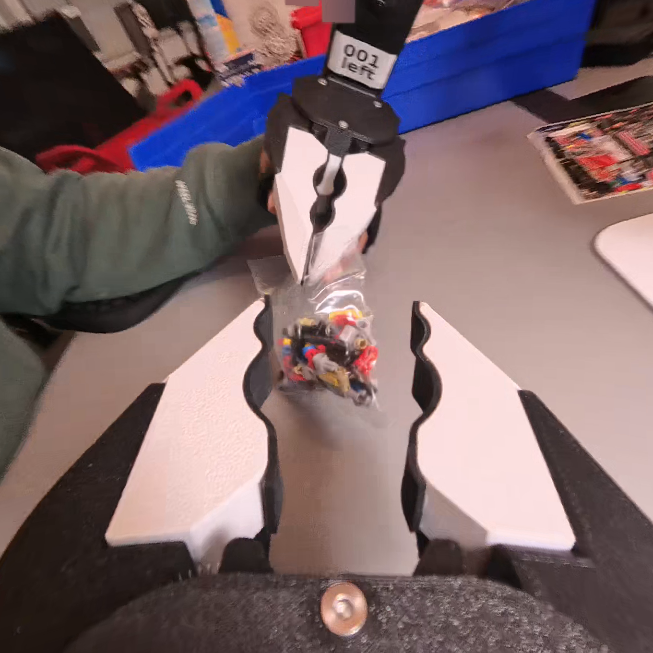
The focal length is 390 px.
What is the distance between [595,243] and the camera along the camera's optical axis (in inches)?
10.63

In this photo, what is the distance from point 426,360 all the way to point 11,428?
1.165 ft

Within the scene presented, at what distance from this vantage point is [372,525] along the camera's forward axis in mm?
185

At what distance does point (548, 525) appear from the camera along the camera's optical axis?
0.06m

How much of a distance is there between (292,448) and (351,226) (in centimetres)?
13.4

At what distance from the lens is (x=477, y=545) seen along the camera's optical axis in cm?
6.2

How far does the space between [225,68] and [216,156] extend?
755mm

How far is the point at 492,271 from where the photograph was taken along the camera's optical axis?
0.29m

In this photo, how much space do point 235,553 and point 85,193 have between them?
0.42 metres

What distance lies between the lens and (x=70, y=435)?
308 millimetres

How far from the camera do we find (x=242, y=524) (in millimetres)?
68

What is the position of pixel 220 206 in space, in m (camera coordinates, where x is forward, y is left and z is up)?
(0.374, 0.097, 0.112)

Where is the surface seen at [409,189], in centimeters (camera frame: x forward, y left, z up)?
(42.4, -9.3, 15.0)

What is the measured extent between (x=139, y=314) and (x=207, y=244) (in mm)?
97

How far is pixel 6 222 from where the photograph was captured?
362 millimetres

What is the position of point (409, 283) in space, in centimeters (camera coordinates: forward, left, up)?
(30.9, -6.8, 3.4)

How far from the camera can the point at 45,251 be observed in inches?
14.83

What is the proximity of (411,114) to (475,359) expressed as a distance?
0.53 meters
